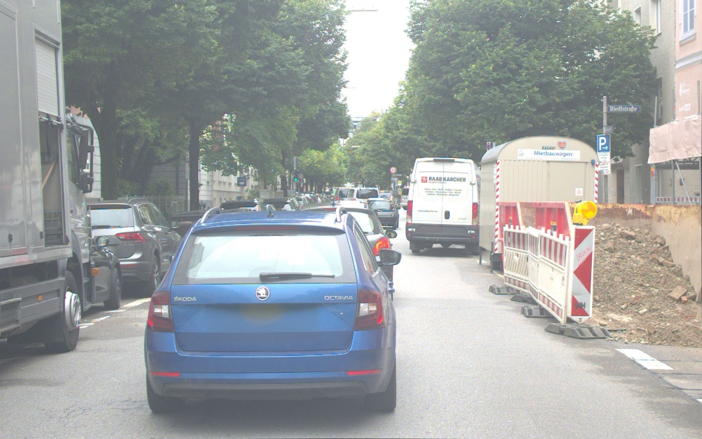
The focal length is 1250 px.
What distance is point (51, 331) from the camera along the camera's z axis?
12414 millimetres

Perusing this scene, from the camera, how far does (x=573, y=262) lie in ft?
48.0

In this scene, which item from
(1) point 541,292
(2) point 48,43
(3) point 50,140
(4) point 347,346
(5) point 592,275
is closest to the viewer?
(4) point 347,346

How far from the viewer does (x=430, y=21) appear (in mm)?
42109

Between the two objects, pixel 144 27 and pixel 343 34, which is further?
pixel 343 34

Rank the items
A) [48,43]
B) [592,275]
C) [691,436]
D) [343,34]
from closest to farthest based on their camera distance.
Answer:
[691,436] → [48,43] → [592,275] → [343,34]

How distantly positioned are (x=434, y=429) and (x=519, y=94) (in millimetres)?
30485

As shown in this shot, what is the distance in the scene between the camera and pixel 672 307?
50.8 ft

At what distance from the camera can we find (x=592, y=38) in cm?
3944

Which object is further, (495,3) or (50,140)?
(495,3)

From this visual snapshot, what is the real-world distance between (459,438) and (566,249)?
282 inches

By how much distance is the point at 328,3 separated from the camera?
36.4 metres

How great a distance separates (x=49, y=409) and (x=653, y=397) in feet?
15.7

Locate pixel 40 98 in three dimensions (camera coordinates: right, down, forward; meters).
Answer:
(-2.77, -1.04, 11.25)

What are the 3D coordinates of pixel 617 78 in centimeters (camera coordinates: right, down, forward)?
(858, -431, 3992)

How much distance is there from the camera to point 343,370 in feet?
25.6

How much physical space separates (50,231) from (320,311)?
4694 mm

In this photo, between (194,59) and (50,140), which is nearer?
(50,140)

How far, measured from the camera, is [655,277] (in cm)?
1609

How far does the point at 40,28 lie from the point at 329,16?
25.4 meters

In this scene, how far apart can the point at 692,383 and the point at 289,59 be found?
25646 mm

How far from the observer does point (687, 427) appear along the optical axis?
8.72m

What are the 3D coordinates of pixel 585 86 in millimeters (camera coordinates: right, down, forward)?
(7298, -3931, 38688)
